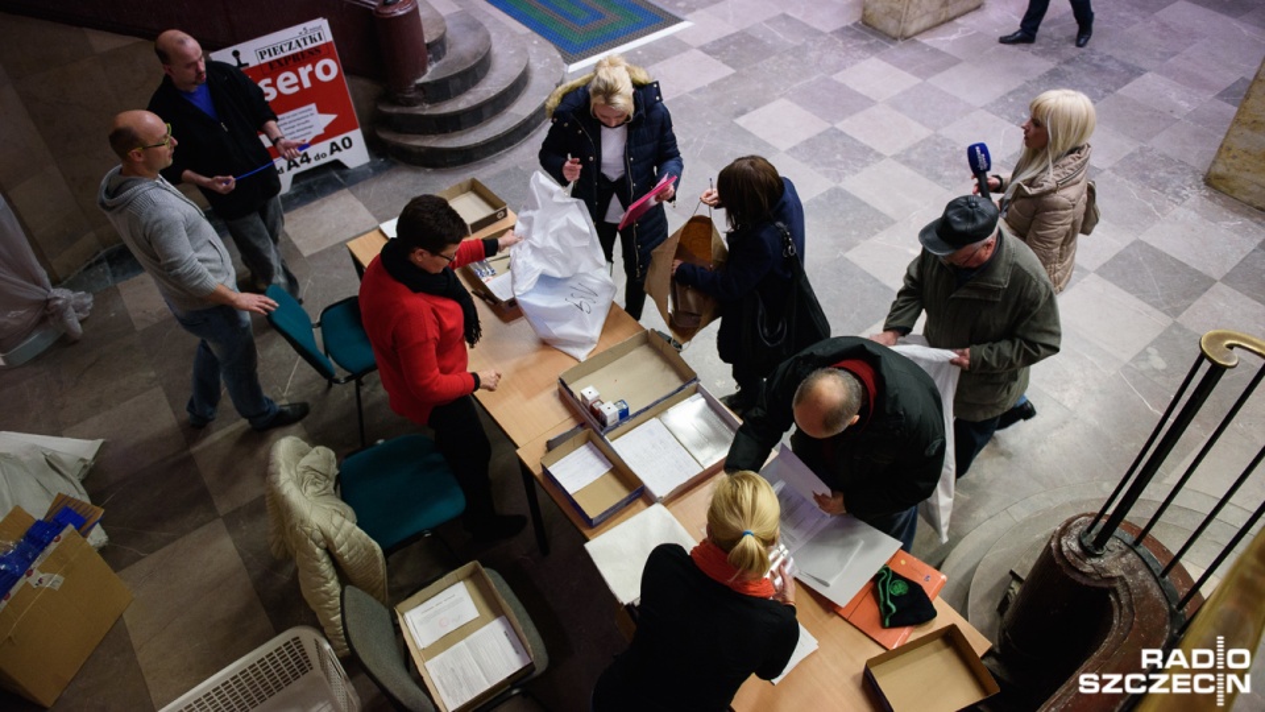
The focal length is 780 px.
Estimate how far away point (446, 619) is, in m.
2.951
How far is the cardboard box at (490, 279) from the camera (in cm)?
380.9
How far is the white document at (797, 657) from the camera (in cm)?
250.4
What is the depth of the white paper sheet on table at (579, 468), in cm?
305.1
